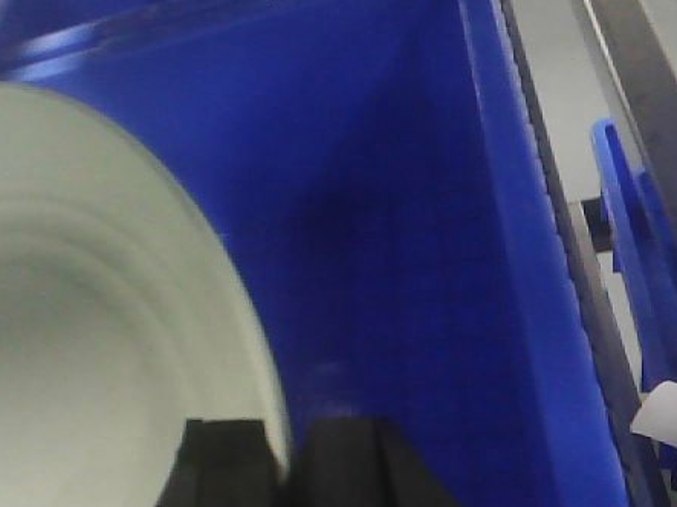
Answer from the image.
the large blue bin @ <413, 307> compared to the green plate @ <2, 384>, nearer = green plate
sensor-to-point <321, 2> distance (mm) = 437
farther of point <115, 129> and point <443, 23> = point <443, 23>
